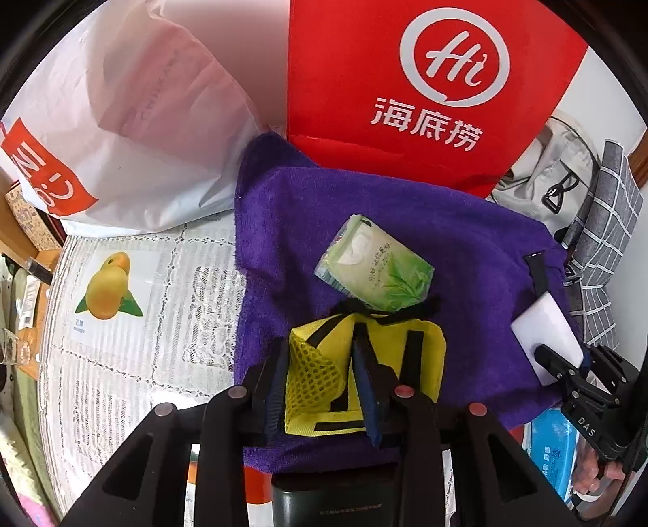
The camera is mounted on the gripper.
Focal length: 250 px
**Question:** Which is farther away in this picture, the green tissue pack seen at (374,267) or the white plastic bag seen at (141,122)? Answer in JSON.
**Answer:** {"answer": "green tissue pack"}

**Question:** Say the depth of the yellow pouch seen at (421,348). (in centimetres) A rough figure will do. Answer in JSON.
**Answer:** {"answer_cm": 14}

**Question:** Along the viewing direction, how far away is the purple towel seen at (465,251) (centimetres)? A rough figure will do. Answer in JSON.
**Answer:** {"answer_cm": 22}

**Question:** The green tissue pack seen at (374,267): how long (centimetres)? A rough figure will do. Answer in JSON.
**Answer:** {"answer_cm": 8}

